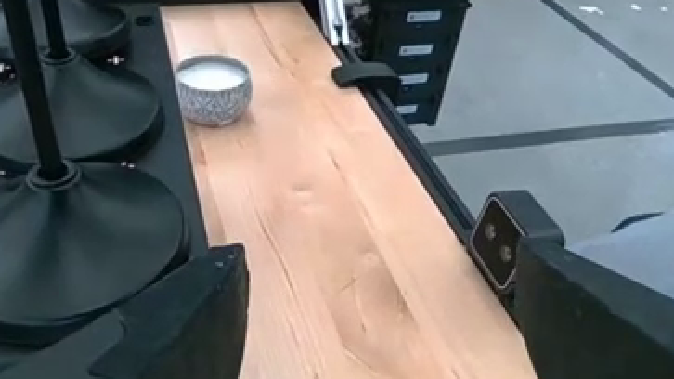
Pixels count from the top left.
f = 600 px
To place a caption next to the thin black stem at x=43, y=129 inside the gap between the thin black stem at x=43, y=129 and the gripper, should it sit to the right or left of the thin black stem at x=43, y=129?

right

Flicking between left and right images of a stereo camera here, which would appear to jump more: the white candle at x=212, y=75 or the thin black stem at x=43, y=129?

the thin black stem

